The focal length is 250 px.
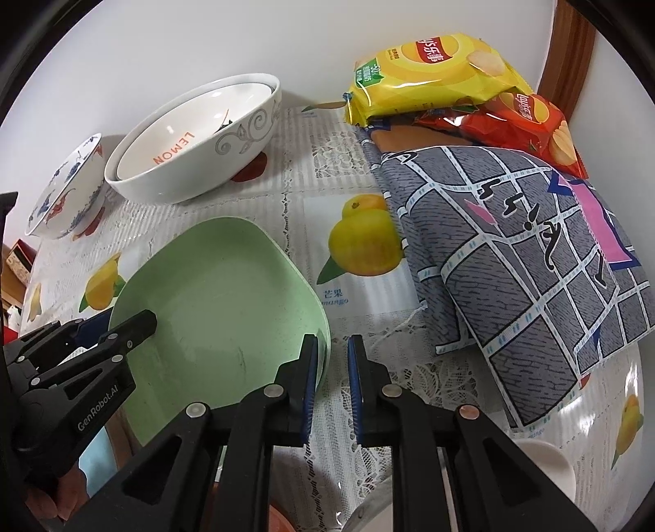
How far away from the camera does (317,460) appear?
0.12 metres

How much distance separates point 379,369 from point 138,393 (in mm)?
164

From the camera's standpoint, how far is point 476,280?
0.332 feet

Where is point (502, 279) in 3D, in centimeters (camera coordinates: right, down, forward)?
(7.6, 0.0, 9.5)

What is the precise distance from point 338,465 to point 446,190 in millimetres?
167

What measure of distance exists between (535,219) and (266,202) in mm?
209

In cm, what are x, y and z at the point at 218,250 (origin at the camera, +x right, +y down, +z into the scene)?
(-8.0, -2.0, 16.4)

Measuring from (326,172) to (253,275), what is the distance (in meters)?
0.11

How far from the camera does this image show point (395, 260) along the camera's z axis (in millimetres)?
168

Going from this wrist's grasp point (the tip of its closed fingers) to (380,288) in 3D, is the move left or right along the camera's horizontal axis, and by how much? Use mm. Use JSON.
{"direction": "right", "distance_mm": 30}

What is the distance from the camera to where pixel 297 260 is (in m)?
0.17

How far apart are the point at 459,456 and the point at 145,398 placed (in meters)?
0.18

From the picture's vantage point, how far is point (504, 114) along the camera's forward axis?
0.17 m

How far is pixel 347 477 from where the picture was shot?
0.11 meters

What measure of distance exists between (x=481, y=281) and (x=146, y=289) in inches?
8.26

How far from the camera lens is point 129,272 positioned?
6.81 inches

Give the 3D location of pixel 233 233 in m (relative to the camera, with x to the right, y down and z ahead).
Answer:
(-0.066, -0.030, 0.157)

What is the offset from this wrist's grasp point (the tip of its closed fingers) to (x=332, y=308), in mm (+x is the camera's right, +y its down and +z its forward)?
(-1, -18, 26)

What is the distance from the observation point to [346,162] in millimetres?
215

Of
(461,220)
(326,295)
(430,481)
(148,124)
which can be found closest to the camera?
(430,481)

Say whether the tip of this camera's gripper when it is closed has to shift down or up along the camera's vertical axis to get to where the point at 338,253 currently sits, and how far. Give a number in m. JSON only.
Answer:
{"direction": "up", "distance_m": 0.054}

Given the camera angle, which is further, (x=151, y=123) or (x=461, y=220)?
(x=151, y=123)

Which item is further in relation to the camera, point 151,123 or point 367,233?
point 151,123

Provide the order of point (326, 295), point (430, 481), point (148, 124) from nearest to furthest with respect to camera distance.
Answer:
point (430, 481) < point (326, 295) < point (148, 124)

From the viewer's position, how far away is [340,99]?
28.0cm

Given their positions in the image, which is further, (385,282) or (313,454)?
(385,282)

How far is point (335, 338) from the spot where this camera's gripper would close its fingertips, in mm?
17
